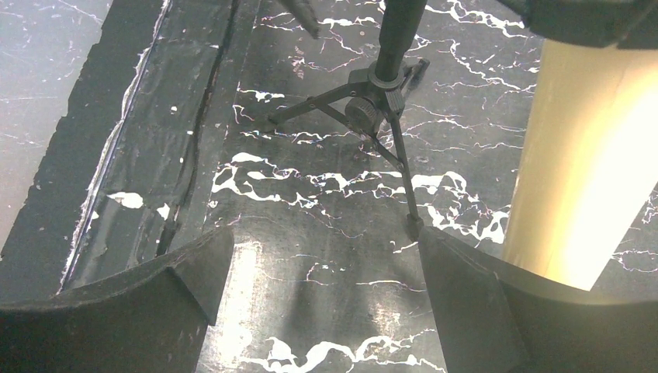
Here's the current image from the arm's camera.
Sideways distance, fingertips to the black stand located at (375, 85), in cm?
3.4 right
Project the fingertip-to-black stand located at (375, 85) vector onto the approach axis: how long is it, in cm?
11.5
